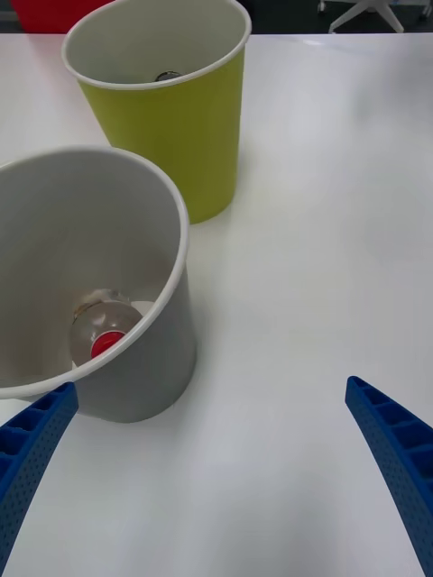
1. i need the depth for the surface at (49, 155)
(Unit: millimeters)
Roughly 292 mm from the viewpoint.
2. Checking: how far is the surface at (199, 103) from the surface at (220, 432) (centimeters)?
I get 34.9 cm.
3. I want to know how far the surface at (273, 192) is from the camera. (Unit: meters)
Looks like 0.554 m.
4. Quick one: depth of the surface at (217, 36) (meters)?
Its depth is about 0.425 m.
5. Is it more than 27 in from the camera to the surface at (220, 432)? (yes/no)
no
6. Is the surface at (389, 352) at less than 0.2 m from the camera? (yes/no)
no
